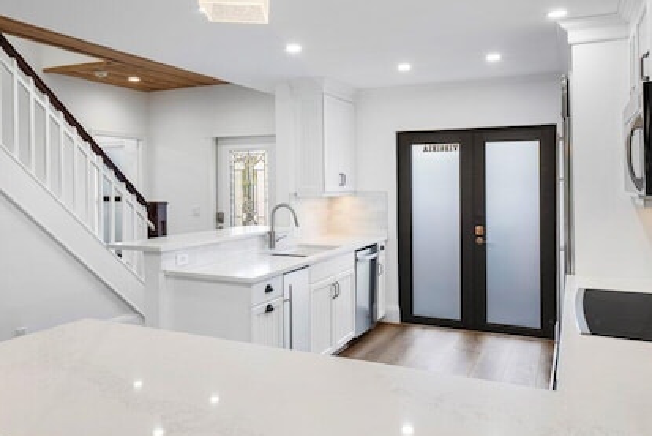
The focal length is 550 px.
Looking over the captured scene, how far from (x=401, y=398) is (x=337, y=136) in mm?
4138

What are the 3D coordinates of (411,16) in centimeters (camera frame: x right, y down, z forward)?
(49, -116, 316)

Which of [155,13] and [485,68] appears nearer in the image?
[155,13]

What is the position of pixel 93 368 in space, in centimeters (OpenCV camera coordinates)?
(-60, 39, 143)

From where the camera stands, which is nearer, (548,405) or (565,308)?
(548,405)

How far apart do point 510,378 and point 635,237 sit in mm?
1566

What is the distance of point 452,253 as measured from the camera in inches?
211

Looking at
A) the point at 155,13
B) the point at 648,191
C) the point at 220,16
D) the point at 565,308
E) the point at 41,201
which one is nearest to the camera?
the point at 220,16

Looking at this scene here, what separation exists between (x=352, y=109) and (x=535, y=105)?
172 cm

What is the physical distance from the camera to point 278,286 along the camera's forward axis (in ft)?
11.7

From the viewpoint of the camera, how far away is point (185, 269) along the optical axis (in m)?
3.51

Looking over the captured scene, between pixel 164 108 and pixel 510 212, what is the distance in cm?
417

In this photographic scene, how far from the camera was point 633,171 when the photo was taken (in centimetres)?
232

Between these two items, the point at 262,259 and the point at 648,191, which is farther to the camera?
the point at 262,259

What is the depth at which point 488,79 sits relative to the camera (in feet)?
16.6

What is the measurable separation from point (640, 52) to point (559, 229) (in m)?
2.23

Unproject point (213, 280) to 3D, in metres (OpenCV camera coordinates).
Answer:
(-0.68, 0.38, 3.36)

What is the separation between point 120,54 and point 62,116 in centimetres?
67

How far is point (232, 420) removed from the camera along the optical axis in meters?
1.12

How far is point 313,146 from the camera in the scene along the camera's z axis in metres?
5.00

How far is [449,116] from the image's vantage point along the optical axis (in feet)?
17.3

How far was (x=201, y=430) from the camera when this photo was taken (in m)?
1.08

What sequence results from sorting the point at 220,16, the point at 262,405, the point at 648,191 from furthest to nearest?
the point at 648,191 → the point at 262,405 → the point at 220,16
